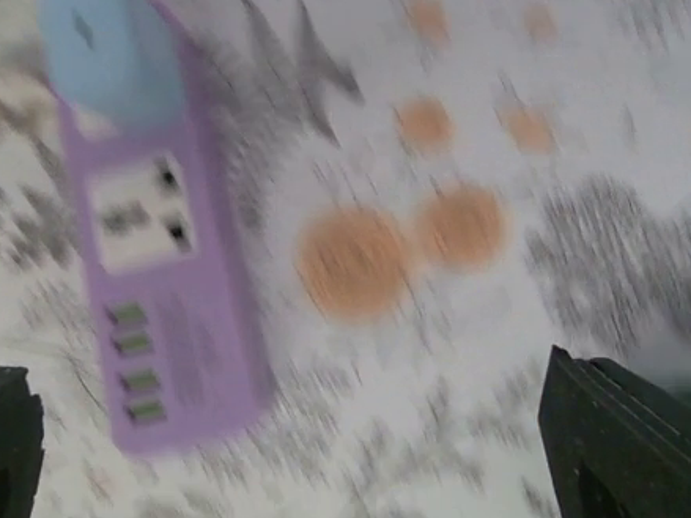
Q: Which way should the purple power strip at <188, 381> slide to reach the nearer side edge of the photo, left or right?
A: Left.
Q: To set a cup down as far from the floral table cover at <564, 3> as possible, which side of the image should it go on, left or right?
A: Left.
